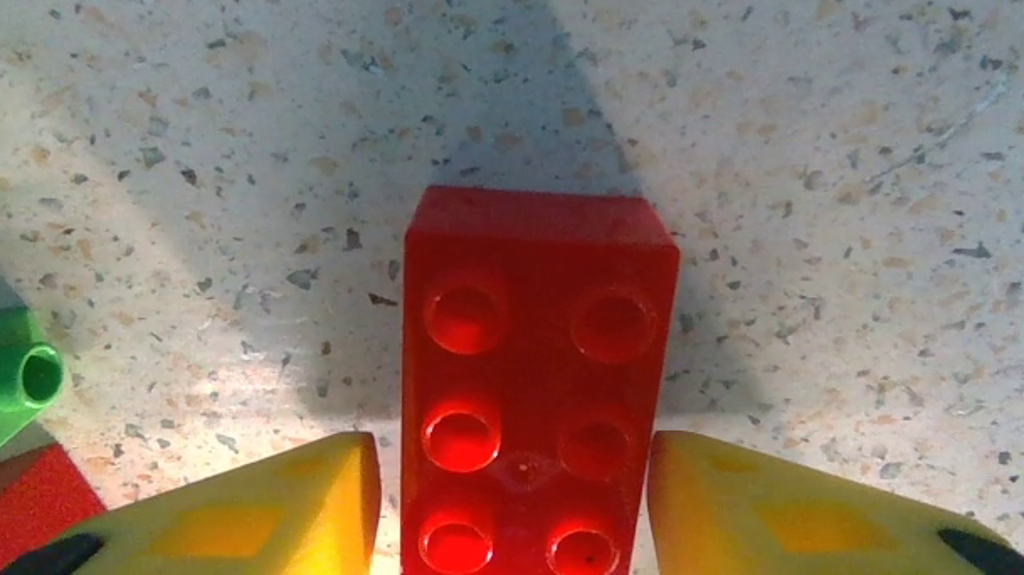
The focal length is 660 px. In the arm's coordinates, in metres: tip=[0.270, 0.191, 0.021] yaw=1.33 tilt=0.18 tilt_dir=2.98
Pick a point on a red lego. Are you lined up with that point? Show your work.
Red lego: at (535, 385)
Going straight down, the gripper lands at: (513, 466)
Gap right in the image ≈ 0.003 m
Gap up in the image ≈ 0.019 m
Image right, in the arm's axes = (cos(yaw), sin(yaw)) = (cos(1.33), sin(1.33)) = (0.238, 0.971)
Image up, in the arm's axes = (-sin(yaw), cos(yaw)) = (-0.971, 0.238)
Move = gap right × image right + gap up × image up = 0.003 × (0.238, 0.971) + 0.019 × (-0.971, 0.238) = (-0.018, 0.007) m
Target = tip + move = (0.270, 0.191) + (-0.018, 0.007) = (0.252, 0.198) m
Length of the move = √((-0.018)² + 0.007²) = 0.019 m
Lined up (within 0.02 m)? 0.019 < 0.02, so yes
